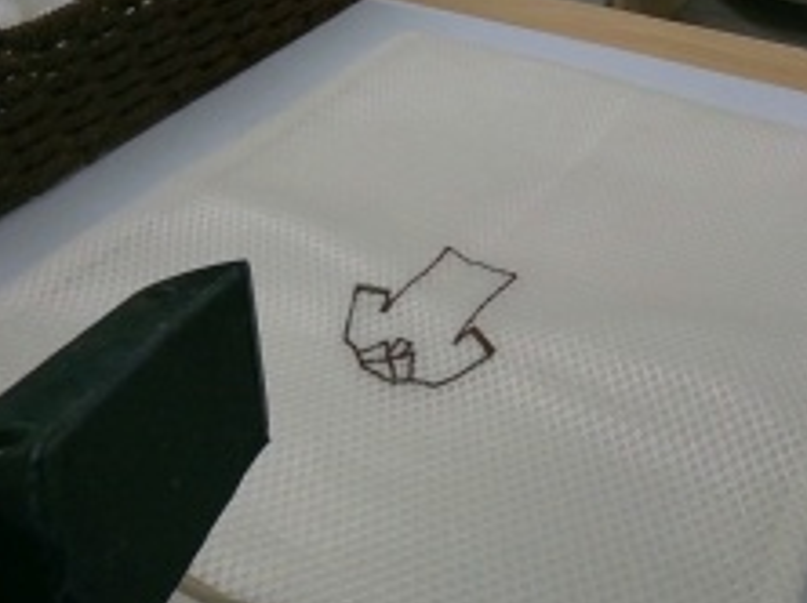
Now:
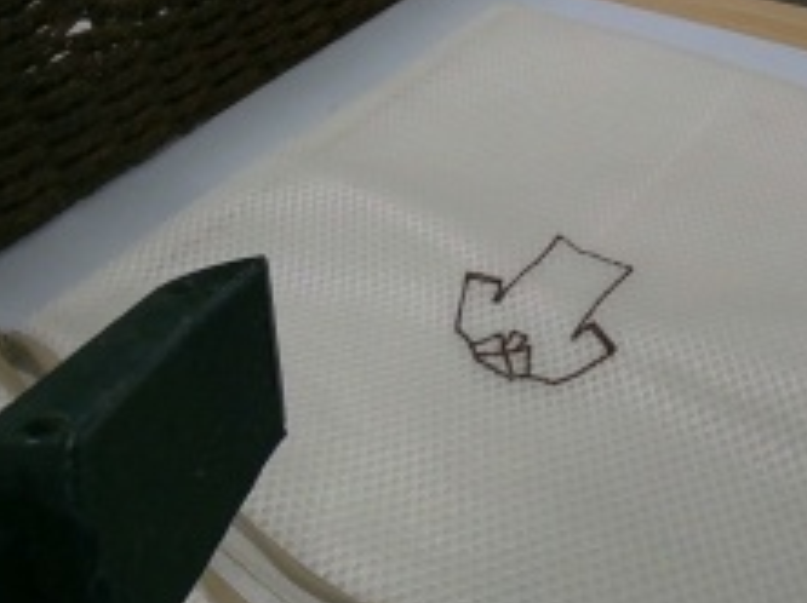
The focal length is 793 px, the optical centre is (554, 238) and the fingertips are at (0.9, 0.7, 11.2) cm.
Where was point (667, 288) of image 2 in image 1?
[546, 293]
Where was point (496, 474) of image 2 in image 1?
[373, 473]
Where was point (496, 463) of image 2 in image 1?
[374, 462]
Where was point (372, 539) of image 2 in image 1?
[249, 540]
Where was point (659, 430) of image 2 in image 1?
[533, 425]
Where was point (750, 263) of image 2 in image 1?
[628, 266]
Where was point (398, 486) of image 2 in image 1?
[278, 489]
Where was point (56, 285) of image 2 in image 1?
out of view
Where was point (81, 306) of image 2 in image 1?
out of view
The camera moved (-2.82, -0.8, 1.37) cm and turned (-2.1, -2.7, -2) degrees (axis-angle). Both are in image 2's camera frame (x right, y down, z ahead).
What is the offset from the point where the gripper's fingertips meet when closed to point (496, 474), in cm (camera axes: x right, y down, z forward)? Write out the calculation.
In image 1: (373, 473)
Lens distortion: small
Without the rotation = (373, 473) rotated by (2.1, 2.7, 2) degrees = (406, 434)
Shift in x = 406 − 496 = -90 px
Pixels from centre = 406 − 554 = -148 px
Depth = (focal length × move right − pixels from centre × move ahead) ÷ shift = (793 × (-2.82) − (-148) × 1.37) ÷ (-90) = (-2236.26 − (-202.76)) ÷ (-90) = -2033.5 ÷ (-90) = 22.6 cm
Right of the camera = (x − centre x) × depth ÷ focal length = (496 − 554) × 22.6 ÷ 793 = -1.7 cm
Down from the camera = (y − centre y) × depth ÷ focal length = (474 − 238) × 22.6 ÷ 793 = 6.7 cm
Offset = (right, down, depth) − fingertips = (-1.7, 6.7, 22.6) − (0.9, 0.7, 11.2) = (-2.6, 6.0, 11.4) cm
Between the fingers? no
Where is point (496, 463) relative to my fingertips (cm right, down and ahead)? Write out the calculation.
In image 1: (374, 462)
Lens distortion: small
Without the rotation = (374, 462) rotated by (2.1, 2.7, 2) degrees = (407, 423)
Shift in x = 407 − 496 = -89 px
Pixels from centre = 407 − 554 = -147 px
Depth = (focal length × move right − pixels from centre × move ahead) ÷ shift = (793 × (-2.82) − (-147) × 1.37) ÷ (-89) = (-2236.26 − (-201.39)) ÷ (-89) = -2034.87 ÷ (-89) = 22.9 cm
Right of the camera = (x − centre x) × depth ÷ focal length = (496 − 554) × 22.9 ÷ 793 = -1.7 cm
Down from the camera = (y − centre y) × depth ÷ focal length = (463 − 238) × 22.9 ÷ 793 = 6.5 cm
Offset = (right, down, depth) − fingertips = (-1.7, 6.5, 22.9) − (0.9, 0.7, 11.2) = (-2.6, 5.8, 11.7) cm
Between the fingers? no
